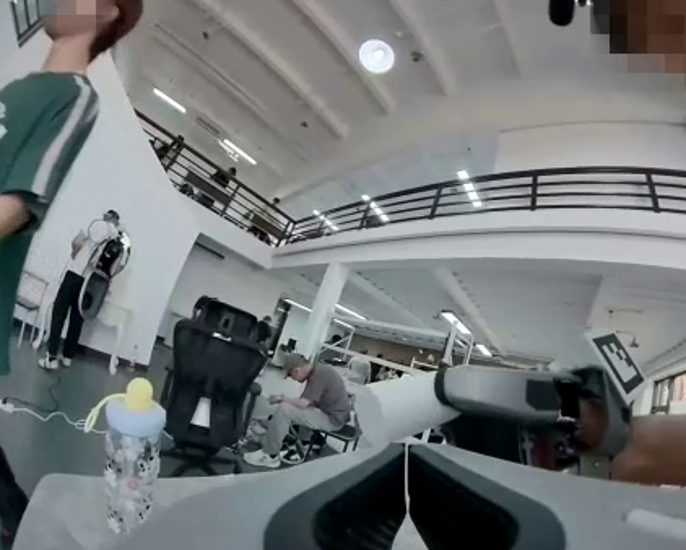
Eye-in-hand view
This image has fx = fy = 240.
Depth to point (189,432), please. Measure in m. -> 1.141 metres
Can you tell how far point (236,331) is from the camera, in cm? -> 132.9 centimetres
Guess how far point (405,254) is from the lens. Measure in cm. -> 298.9 centimetres
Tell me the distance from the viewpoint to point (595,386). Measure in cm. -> 10.2 centimetres
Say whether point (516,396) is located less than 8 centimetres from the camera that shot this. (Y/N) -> N
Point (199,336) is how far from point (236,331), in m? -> 0.204 metres
